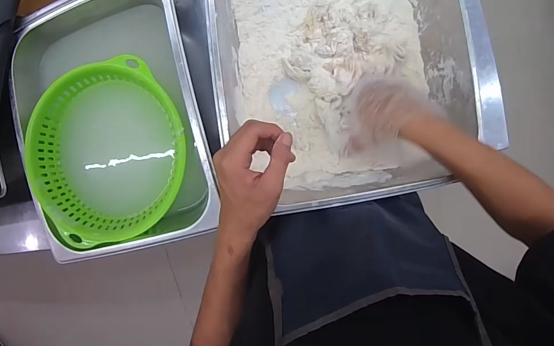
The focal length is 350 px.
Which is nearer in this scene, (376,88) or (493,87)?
(376,88)

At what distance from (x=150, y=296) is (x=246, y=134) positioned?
1425 millimetres

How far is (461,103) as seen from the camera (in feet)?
1.360

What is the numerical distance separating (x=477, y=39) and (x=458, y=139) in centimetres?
30.5

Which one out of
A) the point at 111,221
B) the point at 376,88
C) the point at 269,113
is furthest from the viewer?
the point at 269,113

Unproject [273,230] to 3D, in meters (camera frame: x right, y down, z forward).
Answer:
(-0.005, 0.066, 0.404)

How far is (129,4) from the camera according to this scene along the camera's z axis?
40.0 centimetres

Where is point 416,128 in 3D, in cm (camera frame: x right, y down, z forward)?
(14.8, -4.6, 35.3)

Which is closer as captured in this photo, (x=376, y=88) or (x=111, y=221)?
(x=376, y=88)

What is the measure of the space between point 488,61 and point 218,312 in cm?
58.4

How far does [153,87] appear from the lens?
421mm

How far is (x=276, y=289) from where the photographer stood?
0.311 m

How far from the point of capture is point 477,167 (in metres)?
0.328

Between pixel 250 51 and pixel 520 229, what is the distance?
0.434 m

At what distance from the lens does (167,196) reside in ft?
1.406

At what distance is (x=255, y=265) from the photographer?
1.180 ft

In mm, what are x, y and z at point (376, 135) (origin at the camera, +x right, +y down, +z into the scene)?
(117, -43, 402)

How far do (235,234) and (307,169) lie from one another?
18.6 centimetres

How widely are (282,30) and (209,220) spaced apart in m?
0.301

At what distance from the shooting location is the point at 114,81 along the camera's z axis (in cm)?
43.5

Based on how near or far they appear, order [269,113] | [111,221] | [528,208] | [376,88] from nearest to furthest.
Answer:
[528,208] < [376,88] < [111,221] < [269,113]

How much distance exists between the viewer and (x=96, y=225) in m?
0.427
